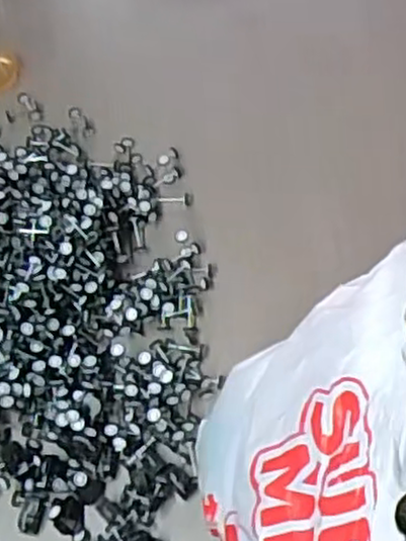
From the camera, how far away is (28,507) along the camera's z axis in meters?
0.503

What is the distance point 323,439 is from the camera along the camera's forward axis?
0.323 m

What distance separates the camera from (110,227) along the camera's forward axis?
58.2 cm

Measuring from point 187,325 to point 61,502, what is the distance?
0.152 m

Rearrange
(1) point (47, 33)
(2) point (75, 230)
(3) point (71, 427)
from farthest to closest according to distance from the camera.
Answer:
(1) point (47, 33)
(2) point (75, 230)
(3) point (71, 427)

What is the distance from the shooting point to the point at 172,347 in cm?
54.7

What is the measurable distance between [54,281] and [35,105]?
20.8 cm

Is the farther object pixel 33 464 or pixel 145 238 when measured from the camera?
pixel 145 238

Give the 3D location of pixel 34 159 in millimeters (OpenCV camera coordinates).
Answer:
(-142, -94, 637)

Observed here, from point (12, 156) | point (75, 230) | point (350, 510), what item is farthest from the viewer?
point (12, 156)

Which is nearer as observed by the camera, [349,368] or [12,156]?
[349,368]

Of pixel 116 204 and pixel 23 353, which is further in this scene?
pixel 116 204

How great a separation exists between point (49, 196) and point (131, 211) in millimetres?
65

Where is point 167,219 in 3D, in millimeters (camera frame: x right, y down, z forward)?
(-29, -41, 607)

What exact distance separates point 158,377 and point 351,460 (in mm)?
234

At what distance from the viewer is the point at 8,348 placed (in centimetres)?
53.2

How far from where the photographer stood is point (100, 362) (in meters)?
0.544

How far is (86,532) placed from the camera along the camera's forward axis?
19.47 inches

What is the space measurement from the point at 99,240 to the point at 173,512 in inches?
8.25

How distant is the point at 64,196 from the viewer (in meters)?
0.601

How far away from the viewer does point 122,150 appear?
2.093 ft

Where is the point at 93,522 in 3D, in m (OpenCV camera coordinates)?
(-0.072, 0.168, 0.495)

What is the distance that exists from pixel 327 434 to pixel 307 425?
0.041 feet
